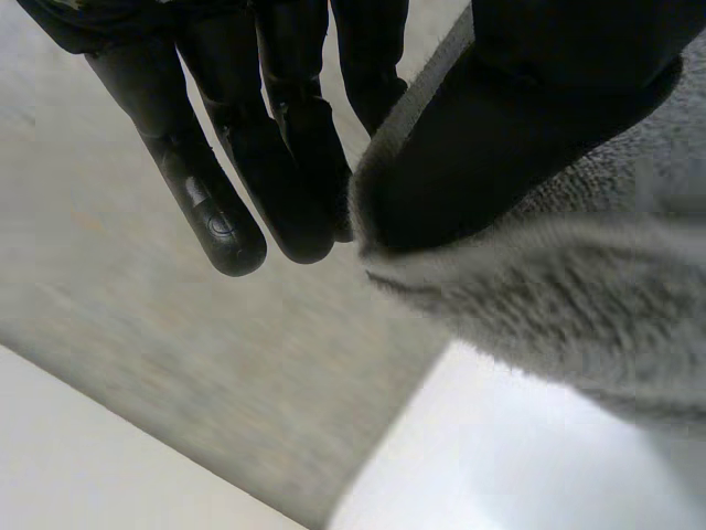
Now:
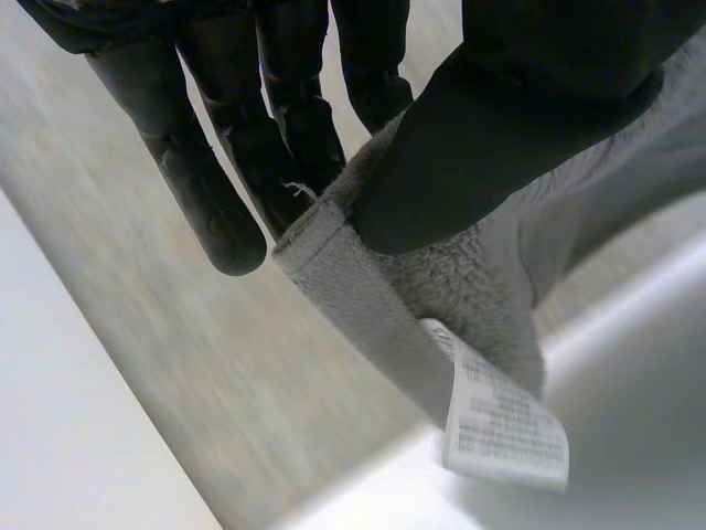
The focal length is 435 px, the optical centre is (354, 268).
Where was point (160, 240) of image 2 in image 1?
[147, 320]
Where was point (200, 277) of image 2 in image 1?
[194, 337]
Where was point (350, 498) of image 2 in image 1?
[387, 461]
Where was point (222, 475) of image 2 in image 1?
[279, 484]
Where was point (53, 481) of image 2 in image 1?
out of view
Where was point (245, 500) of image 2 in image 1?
[305, 495]
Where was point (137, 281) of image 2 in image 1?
[142, 362]
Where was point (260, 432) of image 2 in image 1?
[296, 438]
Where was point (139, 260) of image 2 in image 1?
[136, 344]
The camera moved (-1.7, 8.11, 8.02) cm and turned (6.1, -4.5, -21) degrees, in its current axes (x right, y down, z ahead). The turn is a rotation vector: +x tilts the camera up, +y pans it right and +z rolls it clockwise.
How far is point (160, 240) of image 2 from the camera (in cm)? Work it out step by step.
Match in image 1: (147, 320)
Lens distortion: small
Without the rotation = (147, 320) rotated by (-6.1, 4.5, 21) degrees = (172, 294)
Parallax in y = 294 - 240 = 54 px
Pixels from centre = 294 - 268 = 26 px
Depth = (focal length × move down - pixels from centre × move ahead) / parallax = (435 × 8.11 - 26 × 8.02) / 54 = (3527.85 - 208.52) / 54 = 3319.33 / 54 = 61.5 cm
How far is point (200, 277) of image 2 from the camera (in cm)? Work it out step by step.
Match in image 1: (194, 337)
Lens distortion: small
Without the rotation = (194, 337) rotated by (-6.1, 4.5, 21) degrees = (207, 326)
Parallax in y = 326 - 277 = 49 px
Pixels from centre = 326 - 268 = 58 px
Depth = (focal length × move down - pixels from centre × move ahead) / parallax = (435 × 8.11 - 58 × 8.02) / 49 = (3527.85 - 465.16) / 49 = 3062.69 / 49 = 62.5 cm
